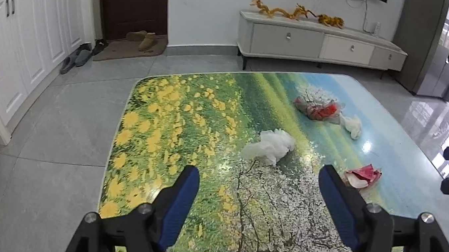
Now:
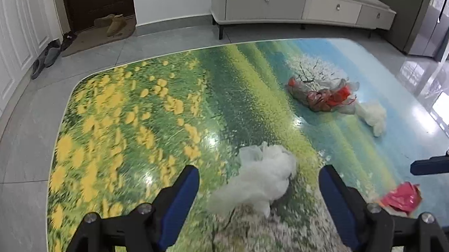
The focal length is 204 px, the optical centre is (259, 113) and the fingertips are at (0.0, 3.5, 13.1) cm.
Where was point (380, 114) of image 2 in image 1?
[356, 123]
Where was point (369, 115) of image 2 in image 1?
[349, 123]
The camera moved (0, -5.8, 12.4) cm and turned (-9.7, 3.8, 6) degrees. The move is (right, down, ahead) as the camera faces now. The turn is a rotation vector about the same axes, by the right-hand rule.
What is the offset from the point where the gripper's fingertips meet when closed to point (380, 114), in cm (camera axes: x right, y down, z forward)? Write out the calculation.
Match in image 1: (356, 123)
Lens distortion: too large to triangulate
Estimated depth ≈ 22.4 cm
Right of the camera ≈ 15.2 cm
Down from the camera ≈ 0.2 cm
Offset = (right, down, depth) − fingertips = (15.2, 0.2, 22.4) − (0.0, 3.5, 13.1) = (15.2, -3.3, 9.3) cm
Would closing now pinch that exact spot? no
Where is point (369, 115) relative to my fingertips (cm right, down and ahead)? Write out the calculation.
Match in image 1: (349, 123)
Lens distortion: too large to triangulate
Estimated depth ≈ 22.4 cm
Right of the camera ≈ 13.5 cm
Down from the camera ≈ 0.2 cm
Offset = (right, down, depth) − fingertips = (13.5, 0.2, 22.4) − (0.0, 3.5, 13.1) = (13.5, -3.3, 9.3) cm
Would closing now pinch that exact spot? no
